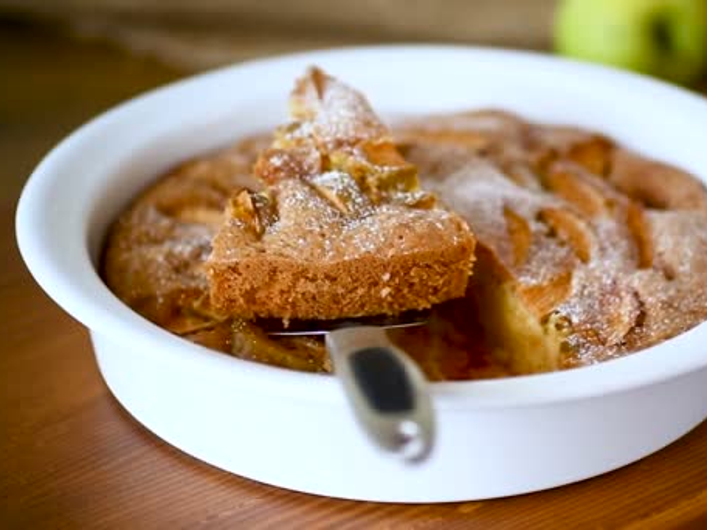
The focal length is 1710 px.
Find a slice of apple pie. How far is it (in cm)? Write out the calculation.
Location: (337, 223)
Edges: (225, 220), (467, 227)
Apparent span = sqrt((467 - 225)^2 + (227 - 220)^2) = 242 px
Real span ≈ 8.7 cm
Distance = focal length * real span / apparent span = 1710 * 8.7 / 242 = 61.5 cm
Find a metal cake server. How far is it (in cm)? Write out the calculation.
Location: (379, 382)
Edges: (337, 321), (428, 453)
Apparent span = sqrt((428 - 337)^2 + (453 - 321)^2) = 160 px
Real span ≈ 4.7 cm
Distance = focal length * real span / apparent span = 1710 * 4.7 / 160 = 50.2 cm
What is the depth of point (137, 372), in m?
0.589
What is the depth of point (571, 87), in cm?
78.5
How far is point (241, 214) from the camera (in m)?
0.621
